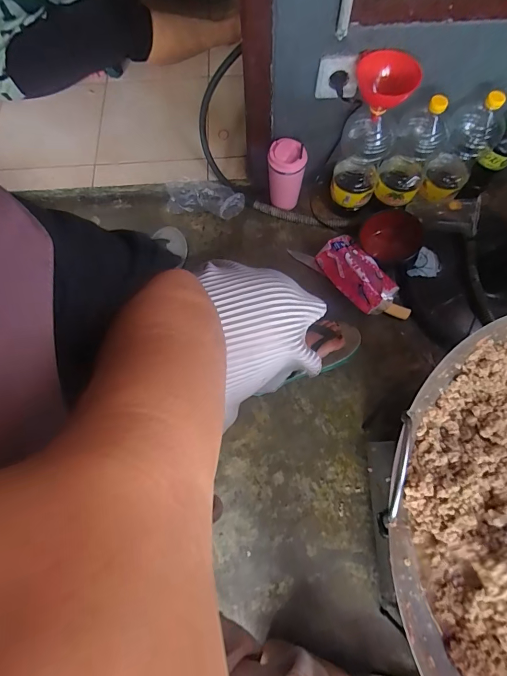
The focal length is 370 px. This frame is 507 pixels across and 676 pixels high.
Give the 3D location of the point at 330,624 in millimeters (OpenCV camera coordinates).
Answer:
(142, 518, 721)

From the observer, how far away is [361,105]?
0.674 m

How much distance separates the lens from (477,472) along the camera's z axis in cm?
51.1

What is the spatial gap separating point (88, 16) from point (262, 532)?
3.948 ft

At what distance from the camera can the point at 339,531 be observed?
744mm

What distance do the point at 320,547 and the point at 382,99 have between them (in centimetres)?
82.9

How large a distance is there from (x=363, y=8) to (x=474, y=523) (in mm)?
777

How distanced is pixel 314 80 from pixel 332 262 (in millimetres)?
368

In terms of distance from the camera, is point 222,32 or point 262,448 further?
point 222,32

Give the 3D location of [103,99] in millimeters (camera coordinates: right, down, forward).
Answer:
(-426, -679, 1008)

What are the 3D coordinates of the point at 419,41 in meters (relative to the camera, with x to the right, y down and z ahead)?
(0.288, -0.514, 0.592)

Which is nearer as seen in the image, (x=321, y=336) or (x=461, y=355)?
(x=461, y=355)

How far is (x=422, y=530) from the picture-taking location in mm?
518

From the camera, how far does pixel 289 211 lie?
910 millimetres

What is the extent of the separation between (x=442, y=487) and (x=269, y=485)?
1.162 feet

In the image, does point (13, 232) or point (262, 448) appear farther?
point (262, 448)

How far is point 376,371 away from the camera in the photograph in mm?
828

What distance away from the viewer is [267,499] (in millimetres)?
763

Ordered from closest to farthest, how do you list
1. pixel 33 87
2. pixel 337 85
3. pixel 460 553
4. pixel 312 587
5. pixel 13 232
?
1. pixel 13 232
2. pixel 460 553
3. pixel 337 85
4. pixel 312 587
5. pixel 33 87

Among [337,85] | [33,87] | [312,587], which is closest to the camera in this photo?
[337,85]

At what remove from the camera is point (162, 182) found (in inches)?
36.94

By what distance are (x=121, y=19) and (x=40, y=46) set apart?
0.680 ft

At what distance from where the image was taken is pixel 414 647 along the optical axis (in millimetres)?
427
